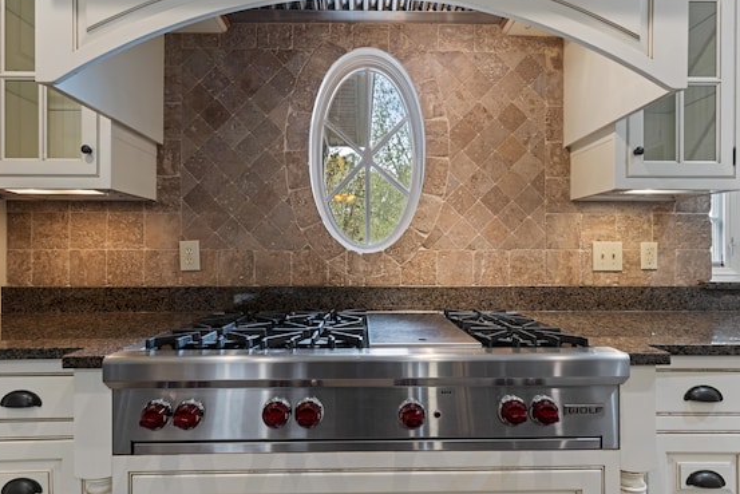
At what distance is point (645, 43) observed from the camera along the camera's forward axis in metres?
1.24

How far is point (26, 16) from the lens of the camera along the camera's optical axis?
5.14ft

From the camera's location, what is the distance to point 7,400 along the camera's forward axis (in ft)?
4.09

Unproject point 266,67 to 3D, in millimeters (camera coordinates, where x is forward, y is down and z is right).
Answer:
(1962, -732, -421)

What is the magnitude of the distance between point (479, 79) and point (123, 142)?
1.38 meters

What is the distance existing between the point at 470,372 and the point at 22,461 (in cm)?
118

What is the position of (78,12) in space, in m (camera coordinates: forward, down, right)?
(1.18, -0.58, -0.72)

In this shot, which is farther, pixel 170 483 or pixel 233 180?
pixel 233 180

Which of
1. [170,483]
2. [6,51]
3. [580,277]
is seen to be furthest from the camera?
[580,277]

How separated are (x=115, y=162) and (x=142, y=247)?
1.38 ft

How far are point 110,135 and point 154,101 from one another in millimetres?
319

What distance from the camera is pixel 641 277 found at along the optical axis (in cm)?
198

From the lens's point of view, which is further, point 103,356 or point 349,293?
point 349,293

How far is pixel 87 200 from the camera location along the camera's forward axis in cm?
189

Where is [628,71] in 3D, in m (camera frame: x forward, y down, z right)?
(1.50, -0.54, 0.80)

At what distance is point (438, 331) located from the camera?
58.1 inches

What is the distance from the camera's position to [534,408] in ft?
3.75

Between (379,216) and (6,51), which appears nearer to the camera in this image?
(6,51)

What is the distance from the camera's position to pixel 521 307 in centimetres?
195

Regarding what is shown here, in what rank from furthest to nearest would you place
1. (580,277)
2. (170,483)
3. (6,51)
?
1. (580,277)
2. (6,51)
3. (170,483)

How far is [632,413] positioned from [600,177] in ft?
2.85

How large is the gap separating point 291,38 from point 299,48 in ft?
0.18

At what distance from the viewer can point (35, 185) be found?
5.16 ft
